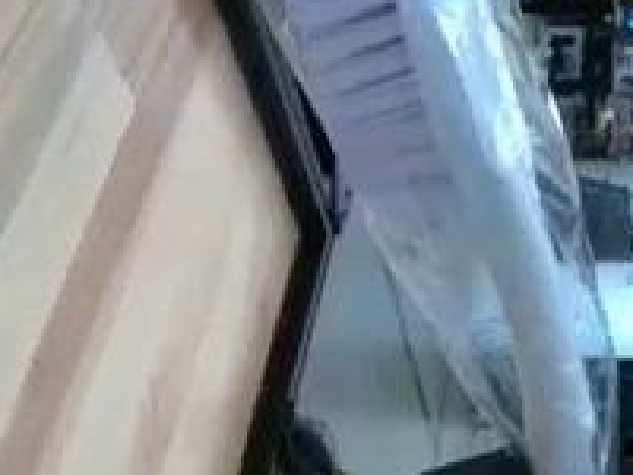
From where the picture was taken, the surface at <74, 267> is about 0.432 meters away.
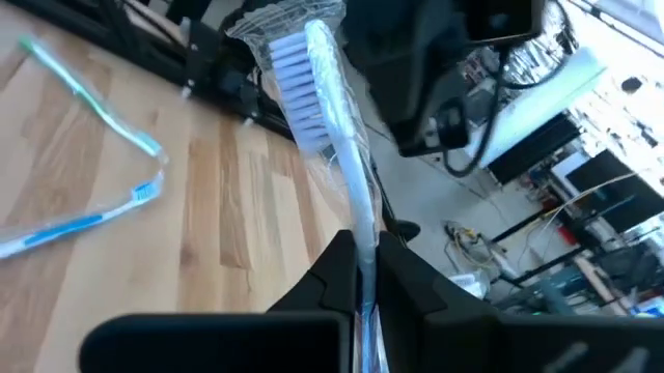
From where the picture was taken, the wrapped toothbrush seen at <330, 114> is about 0.092 meters away.
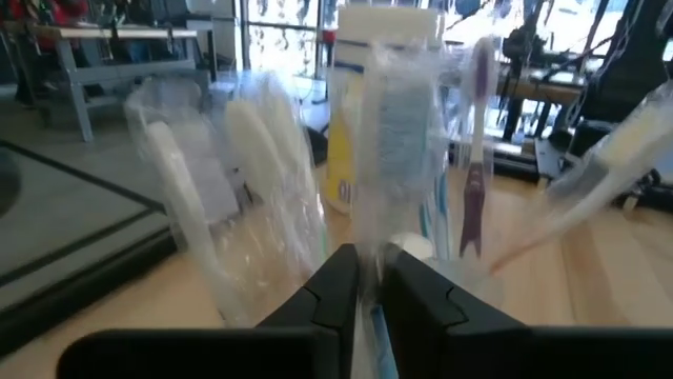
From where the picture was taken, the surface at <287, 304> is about 0.066 meters away.
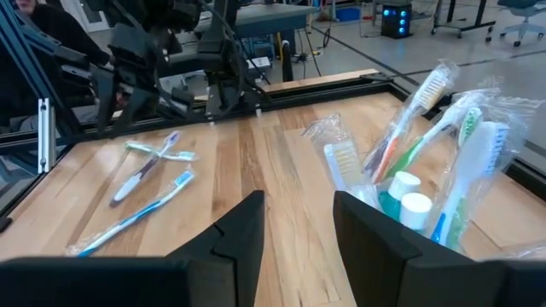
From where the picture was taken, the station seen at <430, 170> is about 0.399 meters away.
